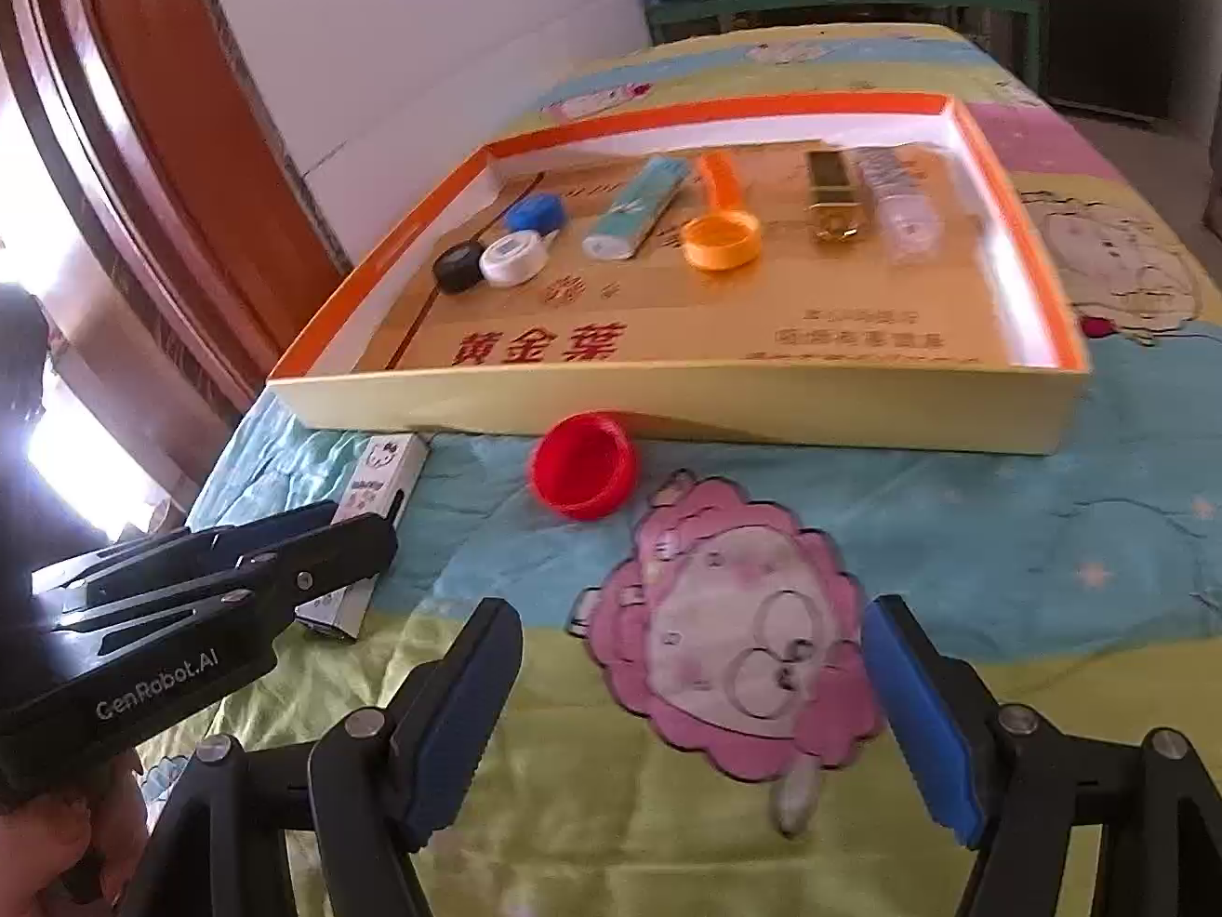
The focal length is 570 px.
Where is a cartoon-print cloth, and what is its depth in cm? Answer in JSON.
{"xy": [693, 817], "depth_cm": 10.6}
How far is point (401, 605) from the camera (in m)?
0.155
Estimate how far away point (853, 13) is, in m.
1.443
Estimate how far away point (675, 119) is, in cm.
29.8
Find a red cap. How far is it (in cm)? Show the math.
Location: (585, 464)
Endpoints: (548, 505), (623, 429)
Size in pixels = √((623 − 548)² + (505 − 429)²) = 107 px
Physical size ≈ 3.1 cm
Depth = focal length × physical size ÷ size in pixels = 570 × 3.1 ÷ 107 = 16.5 cm
